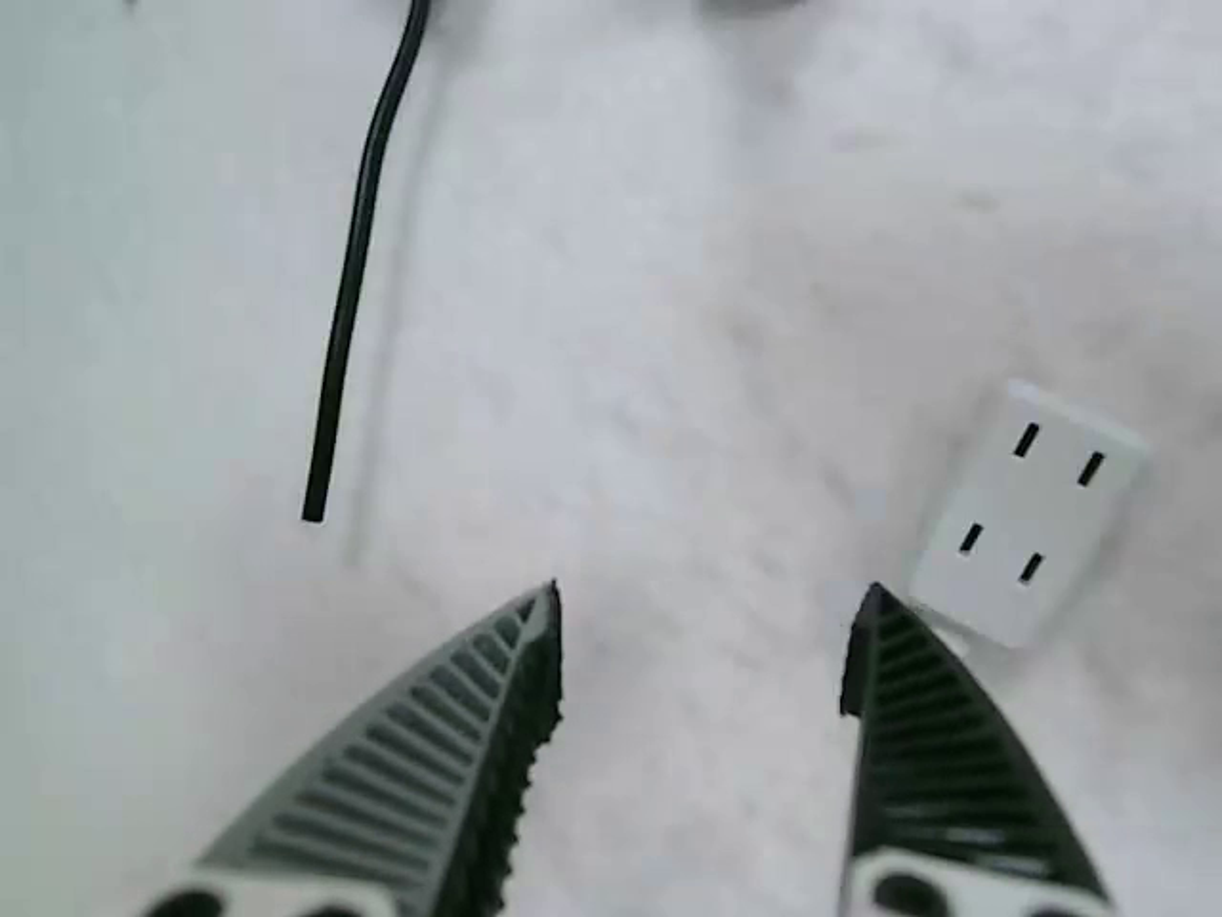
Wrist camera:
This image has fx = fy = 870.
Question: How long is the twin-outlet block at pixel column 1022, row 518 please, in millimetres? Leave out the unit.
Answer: 48

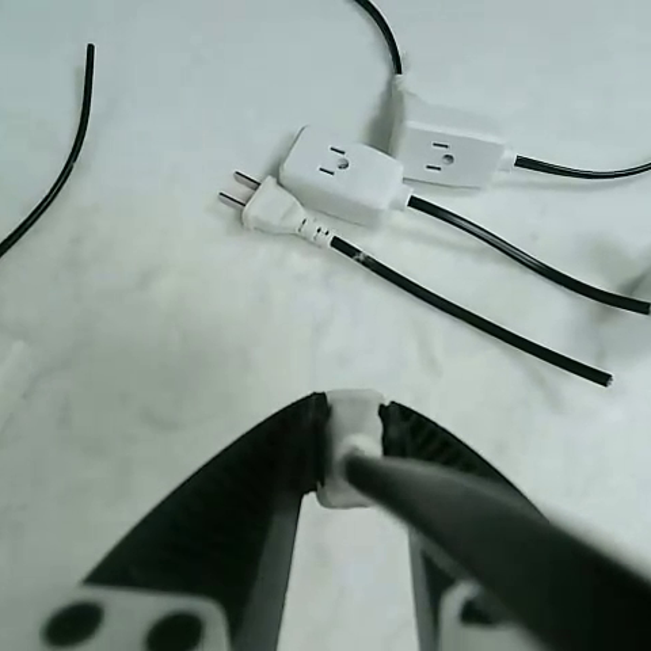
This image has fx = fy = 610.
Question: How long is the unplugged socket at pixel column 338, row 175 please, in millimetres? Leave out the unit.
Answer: 54

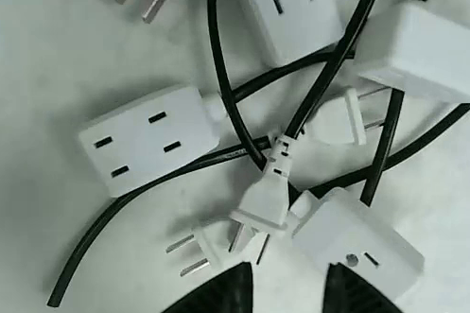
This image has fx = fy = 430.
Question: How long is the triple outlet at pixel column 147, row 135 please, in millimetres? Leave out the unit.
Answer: 48

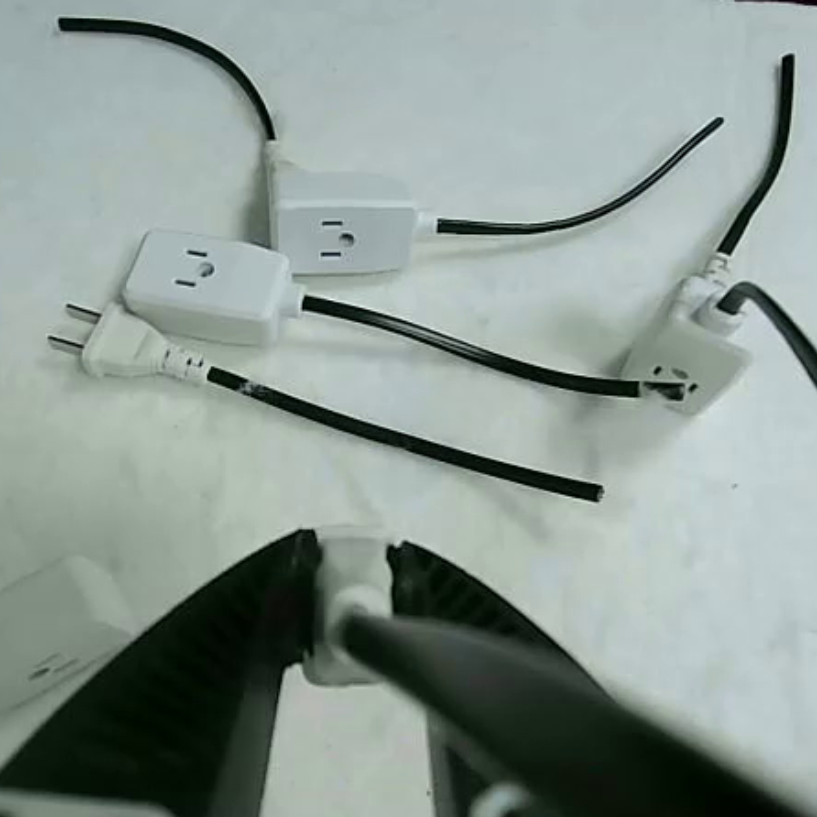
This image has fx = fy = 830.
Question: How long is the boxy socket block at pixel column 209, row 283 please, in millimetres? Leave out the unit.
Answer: 55

